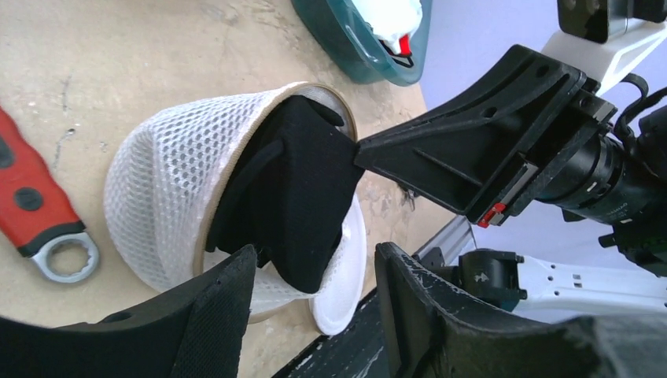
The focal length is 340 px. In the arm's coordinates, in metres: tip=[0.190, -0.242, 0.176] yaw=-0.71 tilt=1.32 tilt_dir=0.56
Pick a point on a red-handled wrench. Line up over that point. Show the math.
Red-handled wrench: pixel (42, 226)
Spot straight below the gripper: (279, 255)
Offset right in the image ≈ -0.074 m
Offset up in the image ≈ 0.021 m
Image right, in the arm's axes = (cos(yaw), sin(yaw)) = (cos(-0.71), sin(-0.71)) = (0.758, -0.652)
Image up, in the arm's axes = (-sin(yaw), cos(yaw)) = (0.652, 0.758)
Move = offset right · image right + offset up · image up = -0.074 · (0.758, -0.652) + 0.021 · (0.652, 0.758) = (-0.042, 0.064) m
New position = tip + move = (0.190, -0.242) + (-0.042, 0.064) = (0.148, -0.178) m
Distance to move = √((-0.042)² + 0.064²) = 0.077 m
Lined up before moving (within 0.02 m)? 0.077 ≥ 0.02, so no
